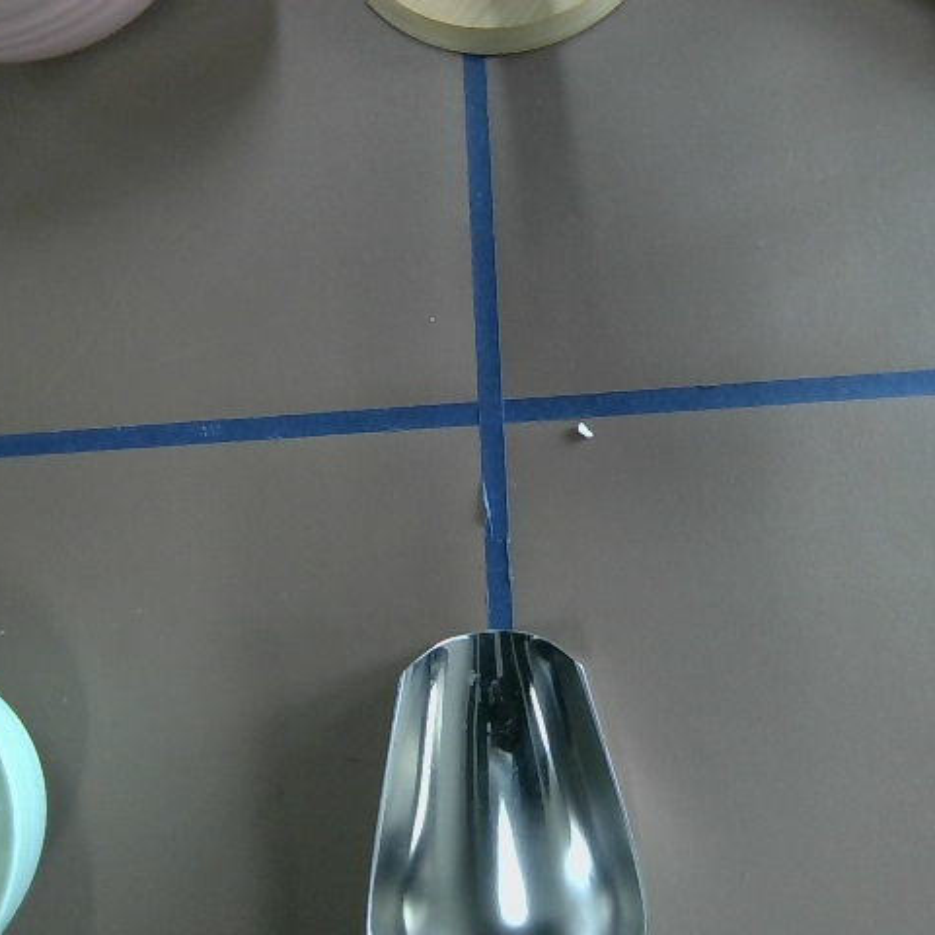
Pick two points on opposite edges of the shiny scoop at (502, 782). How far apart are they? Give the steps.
Physical size ≈ 8.6 cm
Edges: (384, 782), (616, 782)
Size in pixels = 616 − 384 = 232 px
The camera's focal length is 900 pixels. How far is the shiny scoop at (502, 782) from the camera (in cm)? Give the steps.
Depth = focal length × physical size / size in pixels = 900 × 8.6 / 232 = 33.4 cm
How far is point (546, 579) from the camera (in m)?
0.364
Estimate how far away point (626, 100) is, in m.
0.383
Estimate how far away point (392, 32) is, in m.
0.398
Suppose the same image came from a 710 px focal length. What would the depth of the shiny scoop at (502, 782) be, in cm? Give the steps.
Depth = focal length × physical size / size in pixels = 710 × 8.6 / 232 = 26.3 cm
